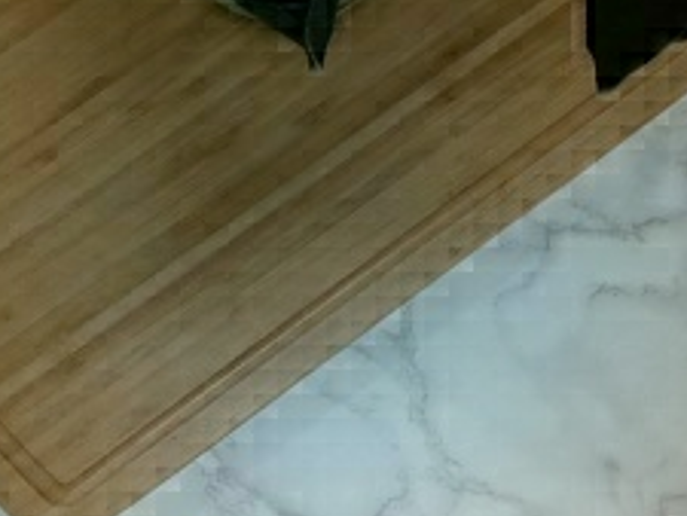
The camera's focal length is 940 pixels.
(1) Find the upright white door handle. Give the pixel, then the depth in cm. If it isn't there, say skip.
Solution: skip
